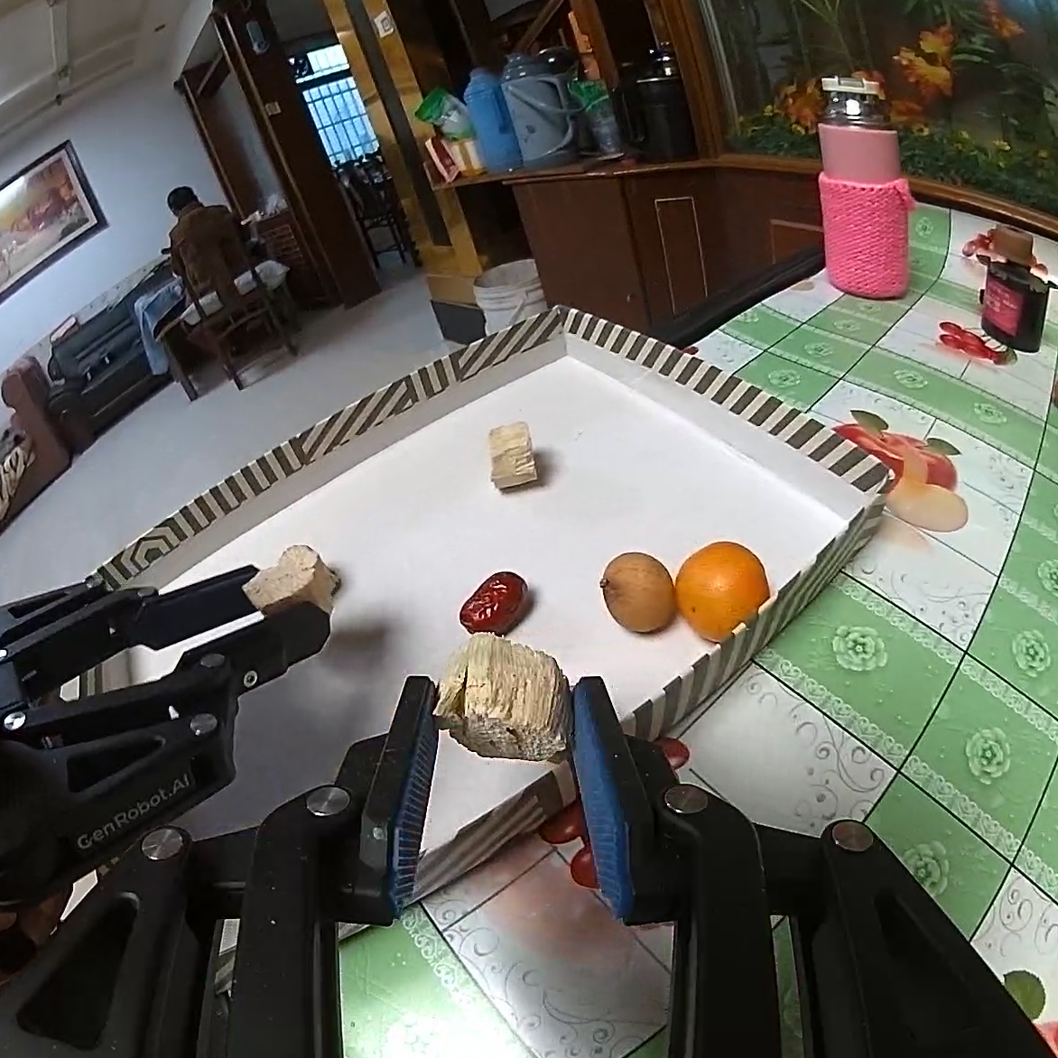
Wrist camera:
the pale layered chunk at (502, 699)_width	2.8 cm
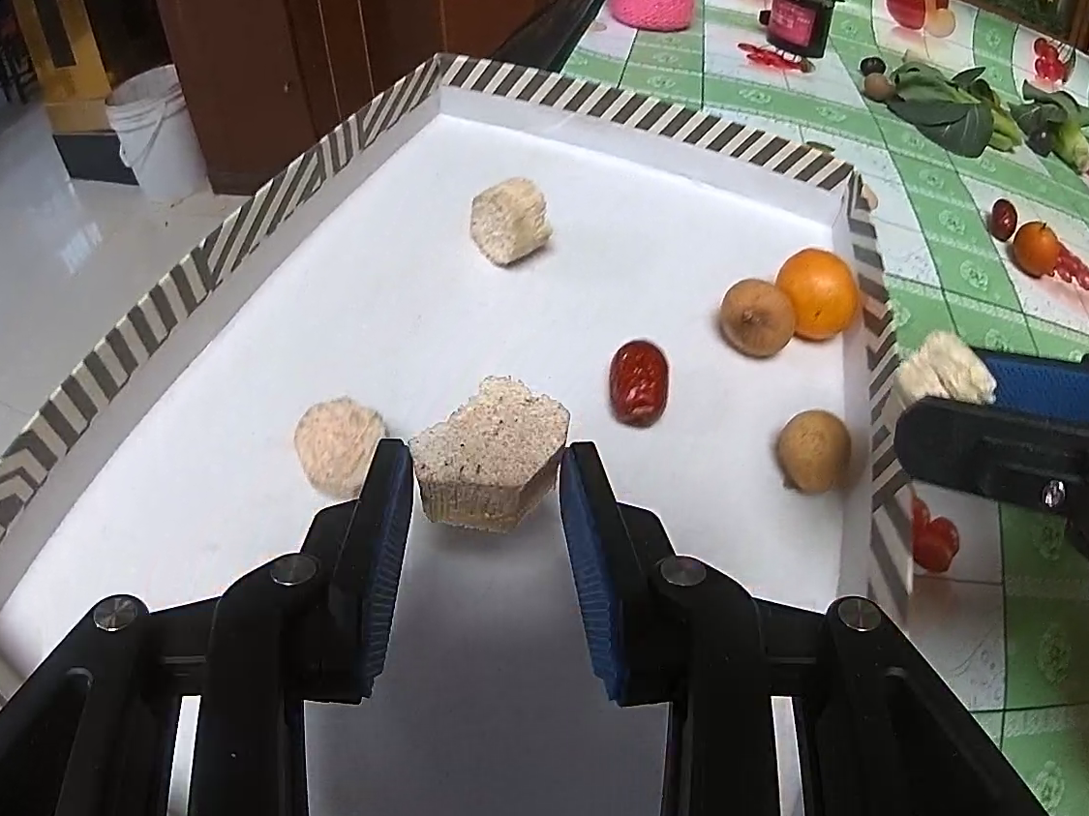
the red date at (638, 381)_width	1.9 cm
